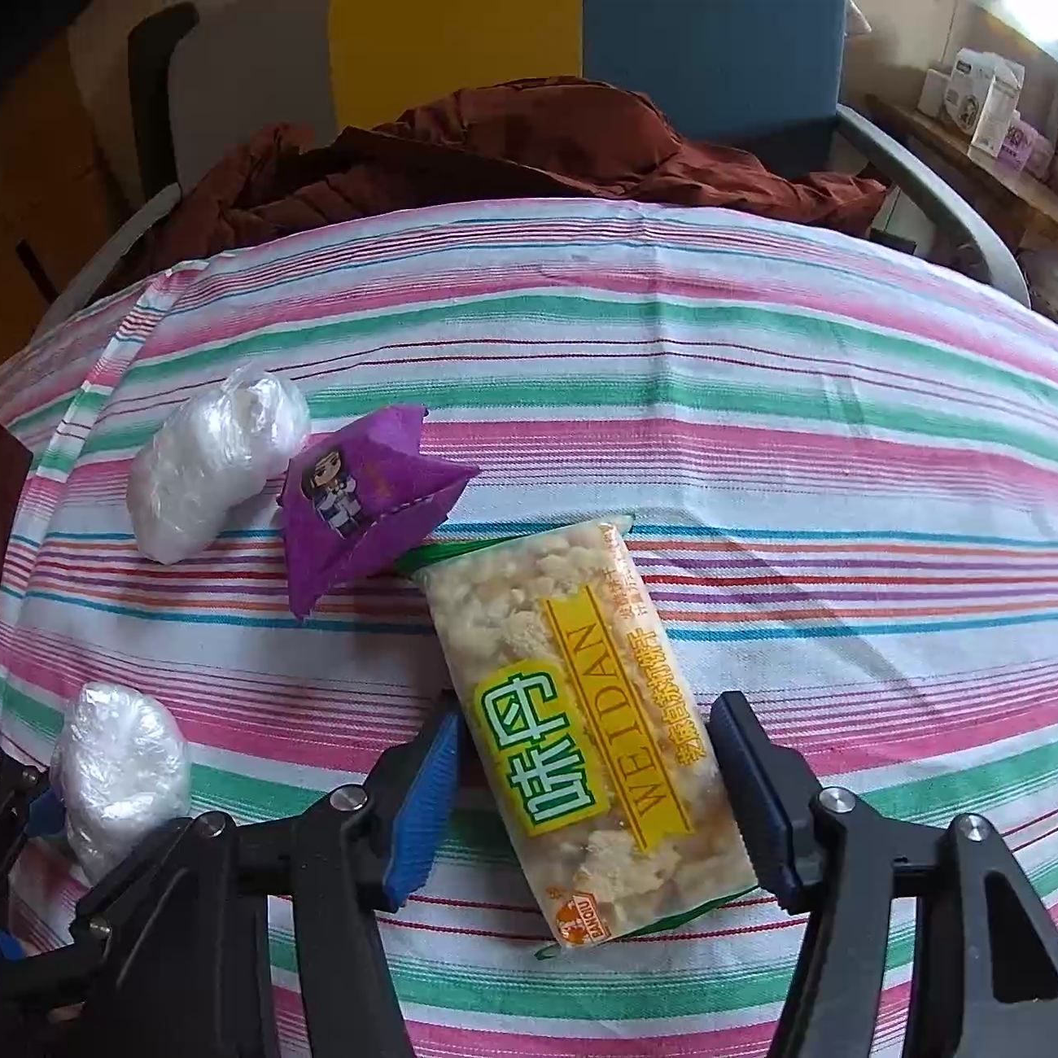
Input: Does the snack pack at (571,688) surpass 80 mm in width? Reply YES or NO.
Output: NO
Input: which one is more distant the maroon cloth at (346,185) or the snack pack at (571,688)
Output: the maroon cloth
